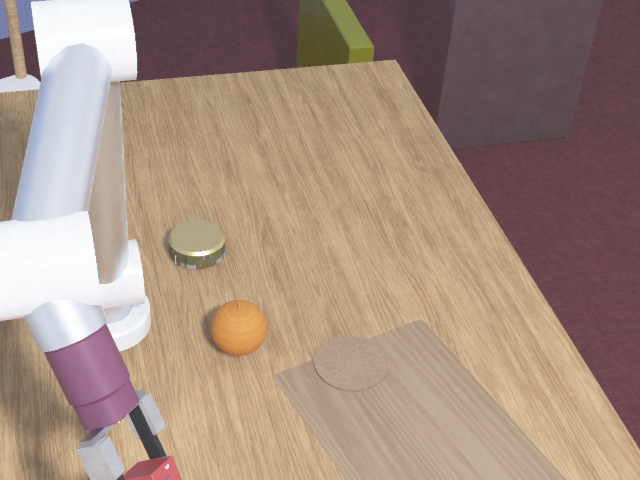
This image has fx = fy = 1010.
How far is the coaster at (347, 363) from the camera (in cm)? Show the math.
Physical span ≈ 9.9 cm
Edges: (314, 363), (387, 363)
Span in the image = 387 - 314 = 73 px
Depth = focal length · physical span / span in the image = 1010 · 9.9 / 73 = 137.0 cm
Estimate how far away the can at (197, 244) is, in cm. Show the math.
Physical span ≈ 8.1 cm
Edges: (169, 244), (224, 244)
Span in the image = 224 - 169 = 55 px
Depth = focal length · physical span / span in the image = 1010 · 8.1 / 55 = 148.7 cm
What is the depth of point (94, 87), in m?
0.974
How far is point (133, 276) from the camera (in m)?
1.309
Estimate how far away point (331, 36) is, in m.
2.757
